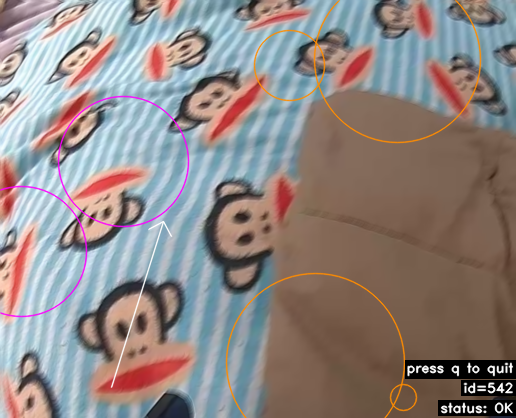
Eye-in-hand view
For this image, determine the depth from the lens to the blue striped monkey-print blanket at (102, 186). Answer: 10.9 inches
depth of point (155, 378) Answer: 7.8 inches
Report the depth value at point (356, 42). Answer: 12.7 inches
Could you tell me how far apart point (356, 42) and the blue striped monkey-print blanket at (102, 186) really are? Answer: 10.4 inches
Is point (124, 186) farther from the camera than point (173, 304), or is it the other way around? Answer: point (124, 186)
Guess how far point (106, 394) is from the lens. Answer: 7.7 inches
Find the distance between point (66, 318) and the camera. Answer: 8.7 inches
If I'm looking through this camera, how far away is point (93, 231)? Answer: 10.0 inches
